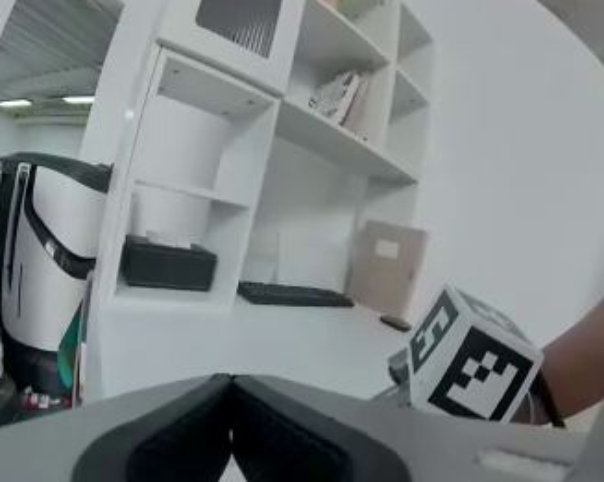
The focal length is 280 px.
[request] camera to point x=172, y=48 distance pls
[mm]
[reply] 418 millimetres.
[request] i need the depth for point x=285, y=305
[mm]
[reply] 783 millimetres.
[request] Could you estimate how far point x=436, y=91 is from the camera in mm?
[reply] 1029 millimetres.
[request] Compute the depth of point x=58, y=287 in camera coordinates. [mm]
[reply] 811 millimetres.
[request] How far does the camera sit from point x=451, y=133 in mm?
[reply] 990 millimetres.
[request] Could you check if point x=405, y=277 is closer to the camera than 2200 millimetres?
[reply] Yes.
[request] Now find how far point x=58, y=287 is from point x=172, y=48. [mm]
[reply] 988 millimetres.
